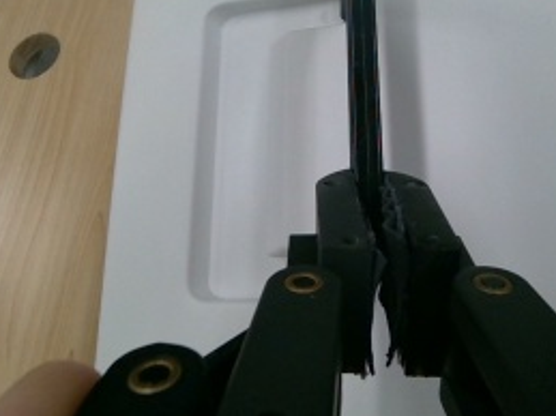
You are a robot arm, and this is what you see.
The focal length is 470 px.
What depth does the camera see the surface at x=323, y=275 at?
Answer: 7.8 centimetres.
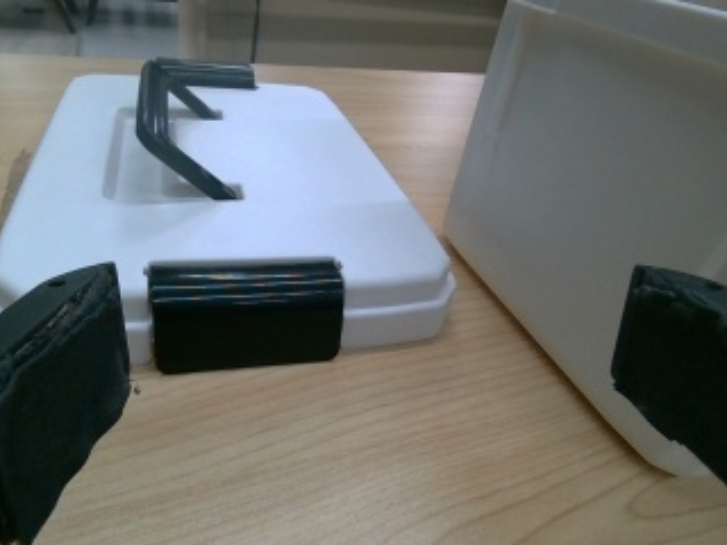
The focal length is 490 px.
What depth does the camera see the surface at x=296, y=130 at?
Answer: 28.6 centimetres.
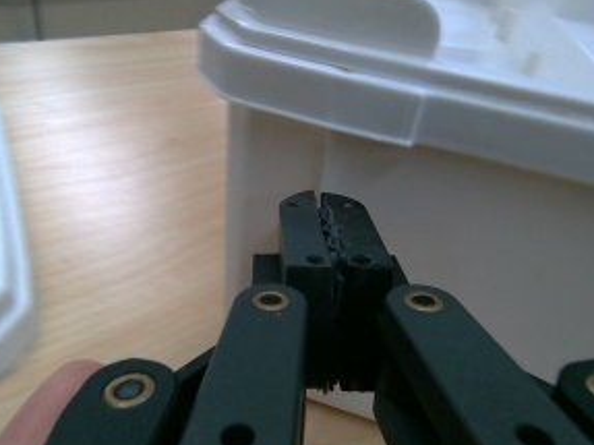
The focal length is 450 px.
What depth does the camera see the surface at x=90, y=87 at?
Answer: 36.8 centimetres.
